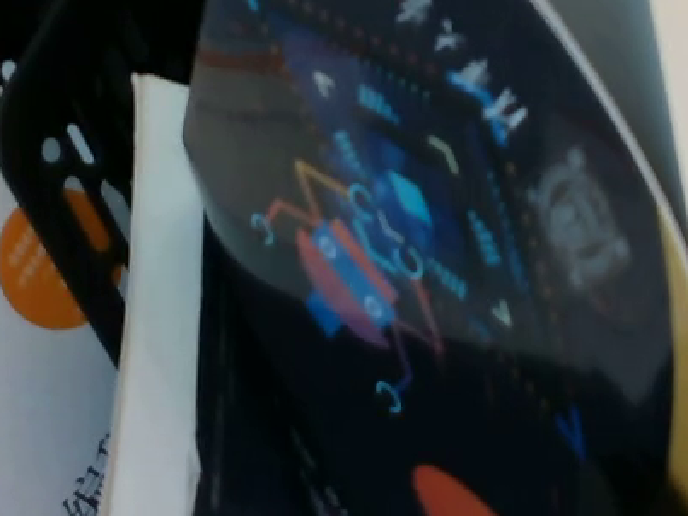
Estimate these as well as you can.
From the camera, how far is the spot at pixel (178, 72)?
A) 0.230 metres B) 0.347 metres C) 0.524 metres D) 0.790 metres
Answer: B)
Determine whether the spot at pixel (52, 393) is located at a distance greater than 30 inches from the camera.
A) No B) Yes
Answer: A)
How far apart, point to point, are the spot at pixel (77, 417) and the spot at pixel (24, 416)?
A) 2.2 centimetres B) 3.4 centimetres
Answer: A)
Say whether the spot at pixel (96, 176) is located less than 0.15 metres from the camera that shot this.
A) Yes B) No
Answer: B)
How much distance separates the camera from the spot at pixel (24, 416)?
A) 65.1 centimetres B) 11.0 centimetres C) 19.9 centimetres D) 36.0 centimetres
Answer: D)
